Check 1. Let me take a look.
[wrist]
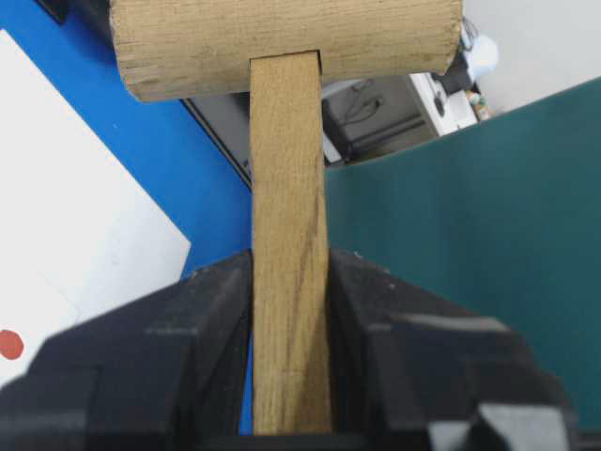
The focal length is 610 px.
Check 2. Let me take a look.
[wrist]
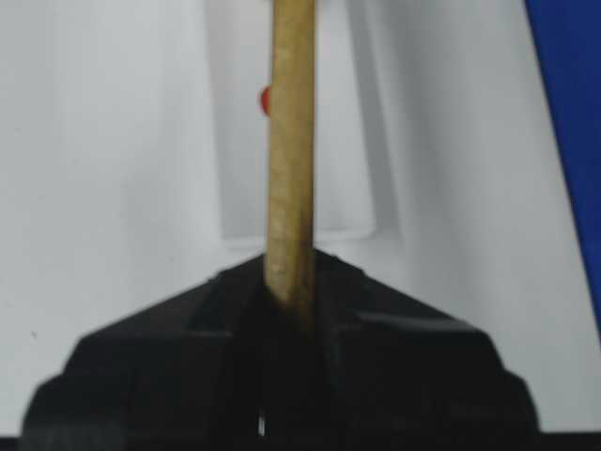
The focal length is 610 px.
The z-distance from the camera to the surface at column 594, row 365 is 9.4 inches.
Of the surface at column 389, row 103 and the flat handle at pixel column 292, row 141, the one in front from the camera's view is the flat handle at pixel column 292, row 141.
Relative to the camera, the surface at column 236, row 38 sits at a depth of 9.8 inches.
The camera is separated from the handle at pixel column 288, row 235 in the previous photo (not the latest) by 5.4 inches.
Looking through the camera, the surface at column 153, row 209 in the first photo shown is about 21.2 inches away.
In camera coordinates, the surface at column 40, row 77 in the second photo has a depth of 9.9 inches.
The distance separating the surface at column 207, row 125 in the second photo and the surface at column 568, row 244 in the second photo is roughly 6.1 inches.
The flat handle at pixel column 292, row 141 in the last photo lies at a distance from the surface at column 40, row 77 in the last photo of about 6.6 inches.
